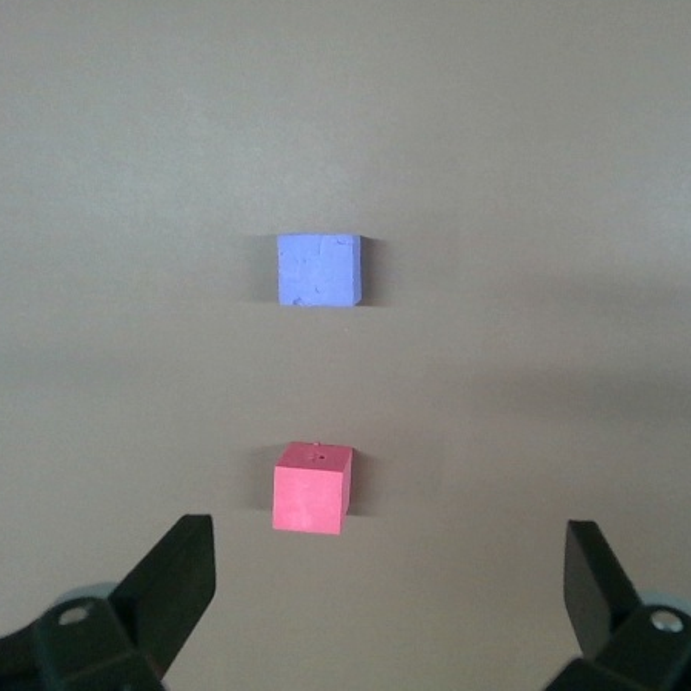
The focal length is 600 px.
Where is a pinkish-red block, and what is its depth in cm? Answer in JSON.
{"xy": [311, 479], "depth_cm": 51.8}
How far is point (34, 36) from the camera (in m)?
0.516
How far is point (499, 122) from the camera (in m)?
0.526
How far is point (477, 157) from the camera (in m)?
0.530
